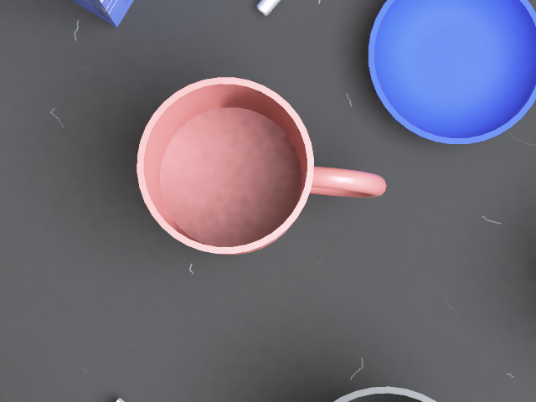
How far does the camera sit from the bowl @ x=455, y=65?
71.8cm or so.

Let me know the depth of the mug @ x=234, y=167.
Approximately 71.6cm.

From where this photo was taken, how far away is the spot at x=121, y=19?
Maybe 72.0cm.

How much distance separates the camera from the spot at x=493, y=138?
It's roughly 72.1cm from the lens.

